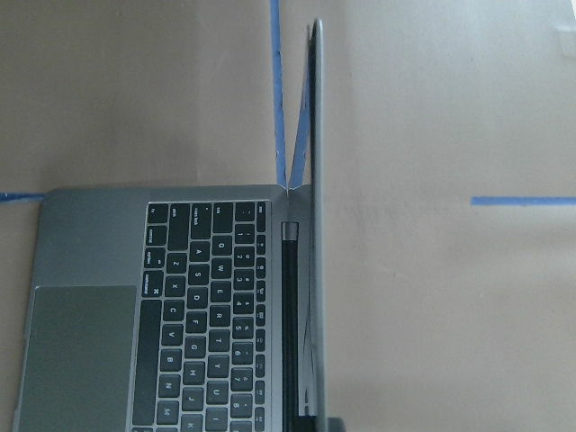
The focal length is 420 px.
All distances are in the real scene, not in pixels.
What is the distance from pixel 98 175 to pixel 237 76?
0.169m

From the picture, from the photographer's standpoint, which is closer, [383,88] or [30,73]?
[30,73]

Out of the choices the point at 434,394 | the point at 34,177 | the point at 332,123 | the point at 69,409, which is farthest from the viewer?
the point at 332,123

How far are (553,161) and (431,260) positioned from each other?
0.667 ft

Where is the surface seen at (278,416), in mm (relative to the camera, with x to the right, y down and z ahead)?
(-8, 162, 342)

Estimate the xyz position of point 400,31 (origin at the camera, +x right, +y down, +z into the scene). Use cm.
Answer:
(13.1, -21.8, 48.6)

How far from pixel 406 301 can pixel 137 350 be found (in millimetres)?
251

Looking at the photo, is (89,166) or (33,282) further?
(89,166)

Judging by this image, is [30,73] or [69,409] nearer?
[69,409]

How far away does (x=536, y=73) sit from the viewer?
511 mm

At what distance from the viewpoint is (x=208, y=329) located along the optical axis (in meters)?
0.359

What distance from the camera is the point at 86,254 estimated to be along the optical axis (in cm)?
36.1

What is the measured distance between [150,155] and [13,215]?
0.125 m

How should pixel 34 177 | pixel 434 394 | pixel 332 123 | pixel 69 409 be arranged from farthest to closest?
pixel 332 123, pixel 434 394, pixel 34 177, pixel 69 409

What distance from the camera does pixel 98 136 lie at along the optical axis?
1.272 ft

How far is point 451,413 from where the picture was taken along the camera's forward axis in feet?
1.298

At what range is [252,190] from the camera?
0.400m

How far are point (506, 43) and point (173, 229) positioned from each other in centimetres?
45.4

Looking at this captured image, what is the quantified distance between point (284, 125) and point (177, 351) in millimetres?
238

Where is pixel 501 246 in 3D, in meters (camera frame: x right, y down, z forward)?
(0.228, 0.030, 0.447)

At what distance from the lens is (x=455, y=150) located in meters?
0.462

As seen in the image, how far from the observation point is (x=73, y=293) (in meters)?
0.351

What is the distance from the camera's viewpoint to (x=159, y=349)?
0.351 metres
